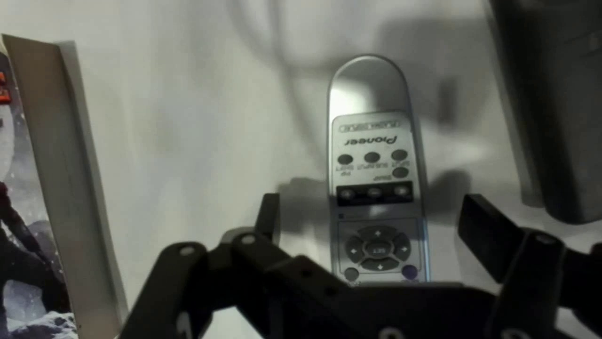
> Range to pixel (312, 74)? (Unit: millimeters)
169 millimeters.
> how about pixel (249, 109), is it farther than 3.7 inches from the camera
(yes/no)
Yes.
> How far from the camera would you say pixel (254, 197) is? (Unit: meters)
0.185 meters.
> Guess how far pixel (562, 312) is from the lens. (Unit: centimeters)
17.9 centimeters.
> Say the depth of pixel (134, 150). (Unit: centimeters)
18.7 centimeters.
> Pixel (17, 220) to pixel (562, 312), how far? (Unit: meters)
0.281 meters.
